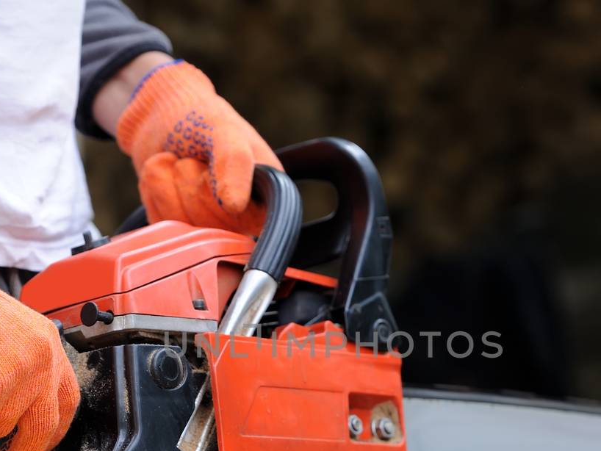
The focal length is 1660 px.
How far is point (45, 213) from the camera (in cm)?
126.1
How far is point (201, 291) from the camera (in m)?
1.188
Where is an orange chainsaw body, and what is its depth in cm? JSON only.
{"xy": [246, 372], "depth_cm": 116.6}
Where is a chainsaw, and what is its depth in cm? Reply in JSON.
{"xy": [294, 399], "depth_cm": 119.6}
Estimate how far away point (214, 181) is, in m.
1.299
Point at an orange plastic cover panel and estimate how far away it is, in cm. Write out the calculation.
Pixel: (131, 263)
Edges: (20, 296), (251, 237)
Apparent size = √((251 - 20)² + (296 - 237)²) = 238 px
Real size ≈ 16.9 cm
Distance from the camera = focal length × real size / apparent size = 1660 × 16.9 / 238 = 117.9 cm
